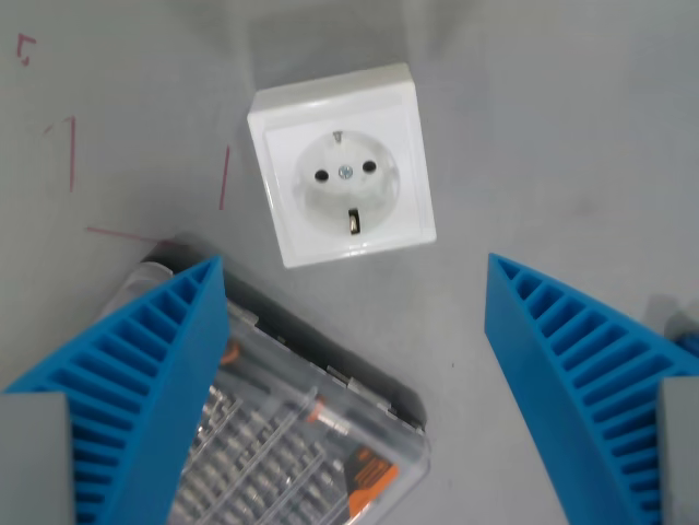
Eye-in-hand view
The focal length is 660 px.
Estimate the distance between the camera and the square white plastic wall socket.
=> Approximately 24.4 cm.
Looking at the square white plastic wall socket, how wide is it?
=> Approximately 6.0 cm.
